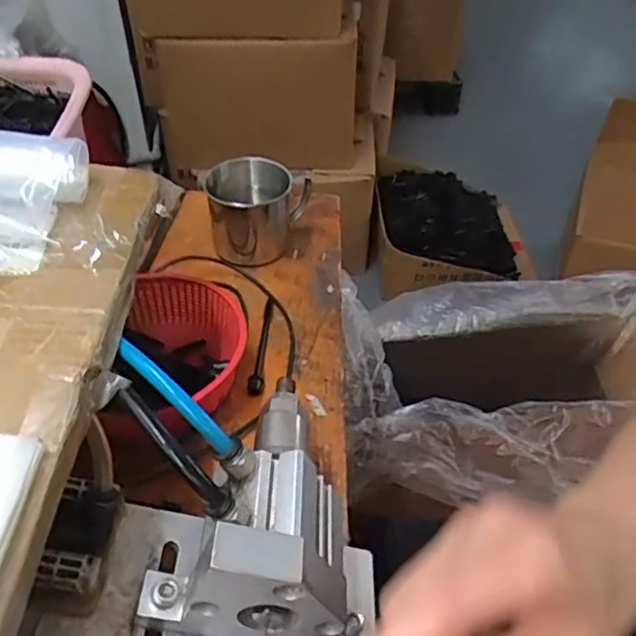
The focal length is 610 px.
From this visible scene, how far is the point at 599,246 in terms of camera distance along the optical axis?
1.215 m

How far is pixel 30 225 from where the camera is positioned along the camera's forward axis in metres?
0.311

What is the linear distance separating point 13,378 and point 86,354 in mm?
29

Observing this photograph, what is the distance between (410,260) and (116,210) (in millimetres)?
1262

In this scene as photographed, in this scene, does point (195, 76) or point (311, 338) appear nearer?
point (311, 338)

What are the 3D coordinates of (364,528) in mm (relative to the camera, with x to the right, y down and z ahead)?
(47, 209, 607)

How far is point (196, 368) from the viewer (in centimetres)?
42.9

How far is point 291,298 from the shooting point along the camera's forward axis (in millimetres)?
506

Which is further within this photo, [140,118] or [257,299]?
[140,118]

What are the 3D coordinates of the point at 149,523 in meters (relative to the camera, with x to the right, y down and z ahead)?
(-0.085, 0.104, 0.308)

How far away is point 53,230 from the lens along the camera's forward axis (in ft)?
1.062

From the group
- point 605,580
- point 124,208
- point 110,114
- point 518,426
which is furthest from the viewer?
point 110,114

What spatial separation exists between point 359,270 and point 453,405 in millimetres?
989

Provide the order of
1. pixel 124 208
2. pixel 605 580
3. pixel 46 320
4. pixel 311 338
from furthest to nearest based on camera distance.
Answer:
pixel 311 338
pixel 124 208
pixel 46 320
pixel 605 580

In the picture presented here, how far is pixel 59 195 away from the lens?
13.19 inches

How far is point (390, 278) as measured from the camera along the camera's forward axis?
1600 millimetres

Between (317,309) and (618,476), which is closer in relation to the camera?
(618,476)

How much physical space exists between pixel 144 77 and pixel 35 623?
167.5cm

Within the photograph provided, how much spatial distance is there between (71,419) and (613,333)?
3.051 ft

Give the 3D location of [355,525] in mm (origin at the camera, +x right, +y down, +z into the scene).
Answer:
(37, 205, 603)

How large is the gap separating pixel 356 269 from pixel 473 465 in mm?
1037

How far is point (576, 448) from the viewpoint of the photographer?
0.761 meters

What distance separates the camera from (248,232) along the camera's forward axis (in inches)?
20.78
